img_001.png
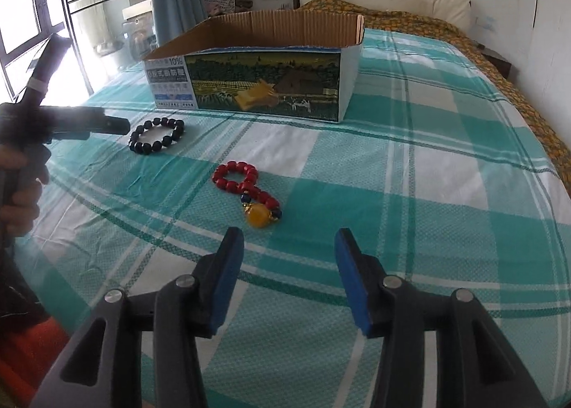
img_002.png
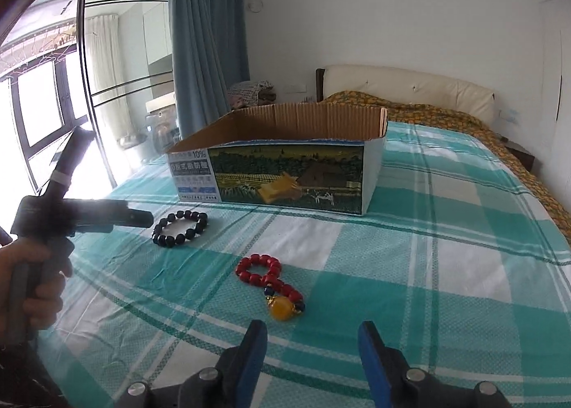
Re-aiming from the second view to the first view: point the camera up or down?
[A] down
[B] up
[A] down
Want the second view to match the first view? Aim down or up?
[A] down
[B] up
[A] down
